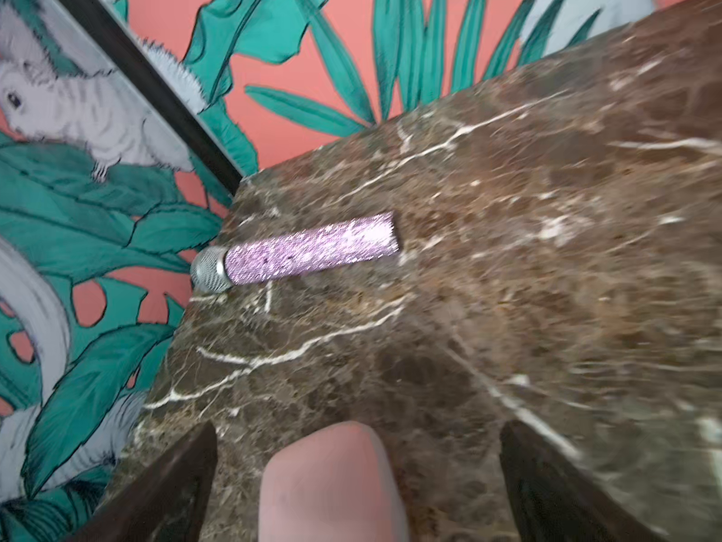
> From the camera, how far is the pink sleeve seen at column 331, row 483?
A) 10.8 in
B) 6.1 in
B) 6.1 in
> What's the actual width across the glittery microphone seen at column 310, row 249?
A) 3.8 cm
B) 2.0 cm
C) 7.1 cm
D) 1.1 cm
A) 3.8 cm
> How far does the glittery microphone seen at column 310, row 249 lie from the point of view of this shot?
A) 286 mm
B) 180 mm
A) 286 mm
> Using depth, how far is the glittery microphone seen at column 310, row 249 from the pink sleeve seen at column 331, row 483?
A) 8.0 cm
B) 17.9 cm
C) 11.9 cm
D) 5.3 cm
B) 17.9 cm
